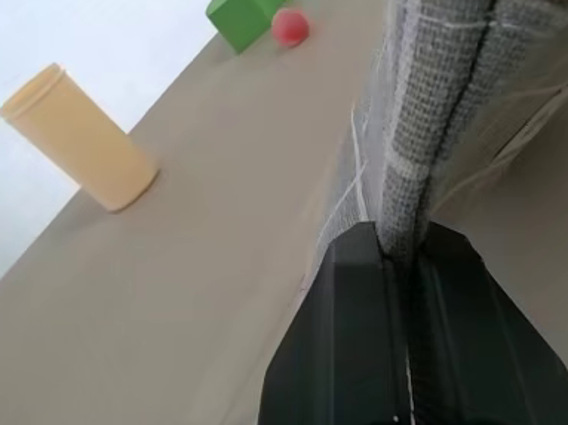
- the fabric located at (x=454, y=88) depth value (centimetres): 6.4
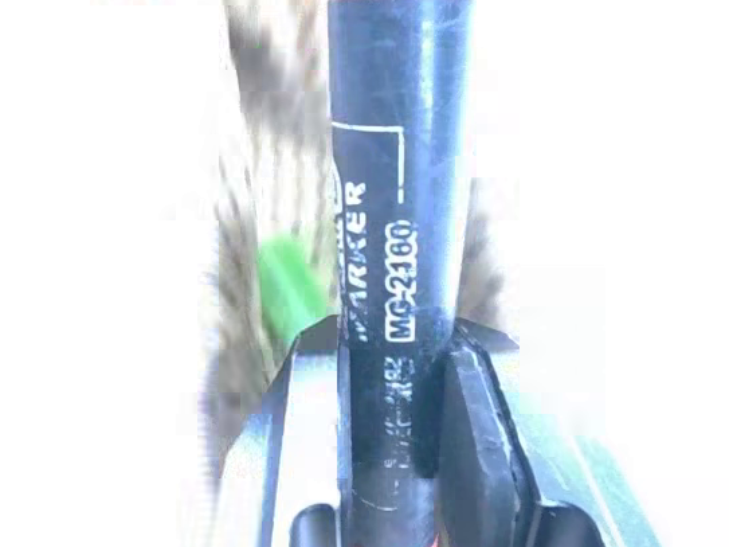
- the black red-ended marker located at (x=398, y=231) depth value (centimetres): 6.8
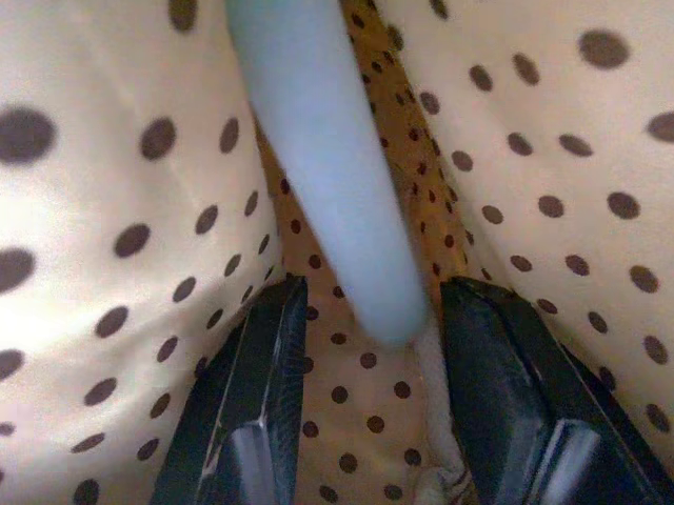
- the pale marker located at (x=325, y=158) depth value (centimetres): 6.9
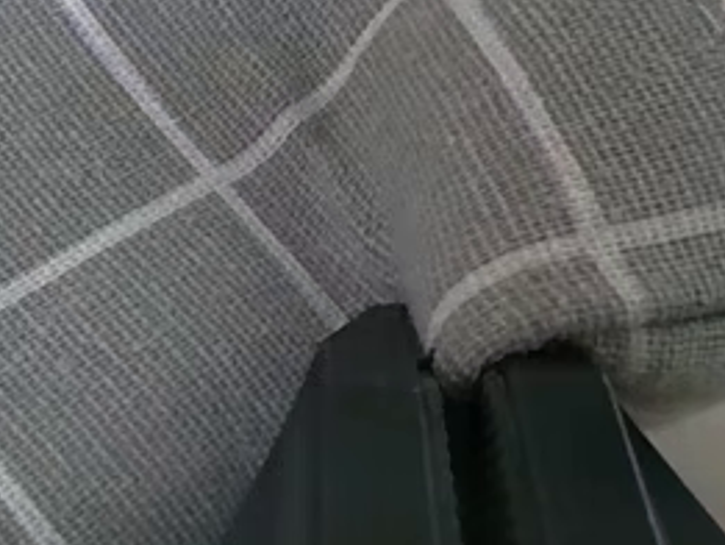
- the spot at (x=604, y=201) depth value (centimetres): 9.1
